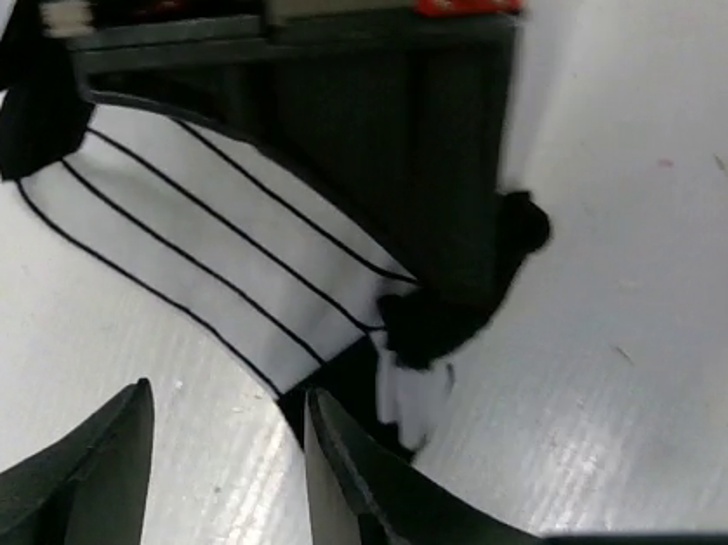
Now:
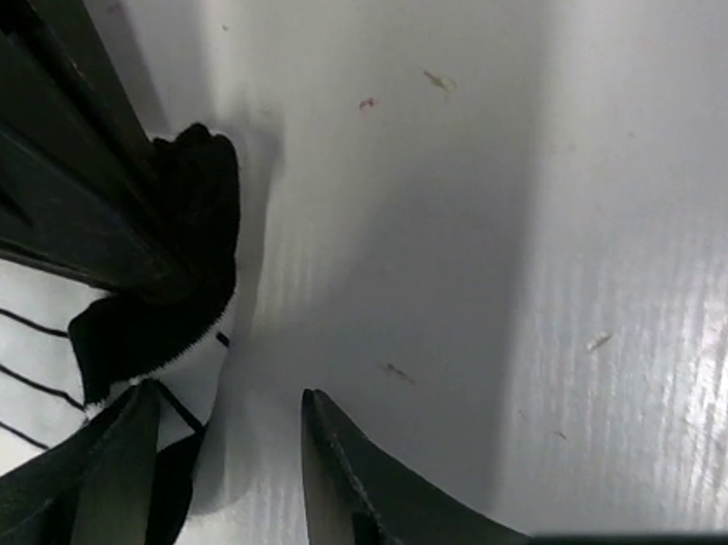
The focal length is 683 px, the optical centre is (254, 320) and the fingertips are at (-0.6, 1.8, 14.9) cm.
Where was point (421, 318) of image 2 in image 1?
[654, 321]
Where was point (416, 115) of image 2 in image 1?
[698, 184]
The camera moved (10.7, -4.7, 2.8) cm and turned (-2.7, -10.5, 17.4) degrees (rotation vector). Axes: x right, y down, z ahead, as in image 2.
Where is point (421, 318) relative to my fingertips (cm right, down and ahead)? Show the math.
Match in image 1: (654, 321)
Lens distortion: small
Corrected for the turn = (654, 321) rotated by (2.7, 10.5, -17.4) degrees = (819, 129)
Shift in x = 819 - 421 = 398 px
Pixels from centre = 819 - 254 = 565 px
Depth = (focal length × move right - pixels from centre × move ahead) / shift = (683 × 10.7 - 565 × 2.8) / 398 = (7308.1 - 1582) / 398 = 5726.1 / 398 = 14.4 cm
Right of the camera = (x - centre x) × depth / focal length = (421 - 254) × 14.4 / 683 = 3.5 cm
Down from the camera = (y - centre y) × depth / focal length = (318 - 320) × 14.4 / 683 = 0.0 cm
From the fingertips = (right, down, depth) - fingertips = (3.5, 0.0, 14.4) - (-0.6, 1.8, 14.9) = (4.1, -1.8, -0.5) cm
Would closing now pinch that exact spot? maybe
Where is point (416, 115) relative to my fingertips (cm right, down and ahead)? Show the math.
Match in image 1: (698, 184)
Lens distortion: small
Corrected for the turn = (698, 184) rotated by (2.7, 10.5, -17.4) degrees = (829, -42)
Shift in x = 829 - 416 = 413 px
Pixels from centre = 829 - 254 = 575 px
Depth = (focal length × move right - pixels from centre × move ahead) / shift = (683 × 10.7 - 575 × 2.8) / 413 = (7308.1 - 1610) / 413 = 5698.1 / 413 = 13.8 cm
Right of the camera = (x - centre x) × depth / focal length = (416 - 254) × 13.8 / 683 = 3.3 cm
Down from the camera = (y - centre y) × depth / focal length = (115 - 320) × 13.8 / 683 = -4.1 cm
From the fingertips = (right, down, depth) - fingertips = (3.3, -4.1, 13.8) - (-0.6, 1.8, 14.9) = (3.9, -5.9, -1.1) cm
Would closing now pinch that exact spot? no
